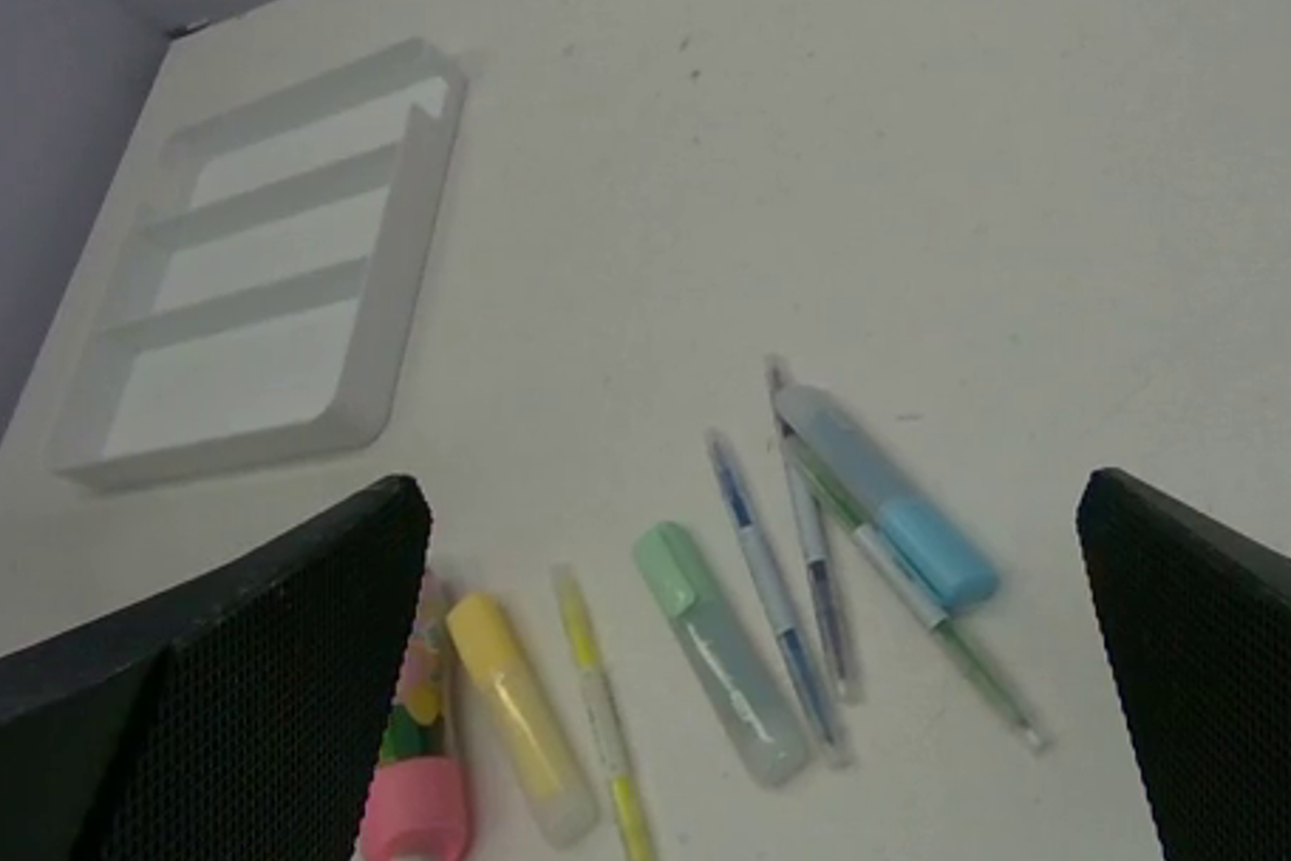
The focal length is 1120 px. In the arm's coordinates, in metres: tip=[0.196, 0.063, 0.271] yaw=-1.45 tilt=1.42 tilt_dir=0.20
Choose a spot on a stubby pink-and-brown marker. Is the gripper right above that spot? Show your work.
Stubby pink-and-brown marker: pixel (411, 788)
Going straight down, the gripper lands at: (1165, 763)
Gap right in the image ≈ -0.283 m
Gap up in the image ≈ 0.007 m, ignoring height (the point only appears below the landing spot because of the viewpoint)
Image right, in the arm's axes = (cos(yaw), sin(yaw)) = (cos(-1.45), sin(-1.45)) = (0.121, -0.993)
Image up, in the arm's axes = (-sin(yaw), cos(yaw)) = (0.993, 0.121)
Move = gap right × image right + gap up × image up = -0.283 × (0.121, -0.993) + 0.007 × (0.993, 0.121) = (-0.027, 0.282) m
Target = tip + move = (0.196, 0.063) + (-0.027, 0.282) = (0.169, 0.345) m
Distance to move = √((-0.027)² + 0.282²) = 0.283 m
Lined up (within 0.02 m)? 0.283 ≥ 0.02, so no
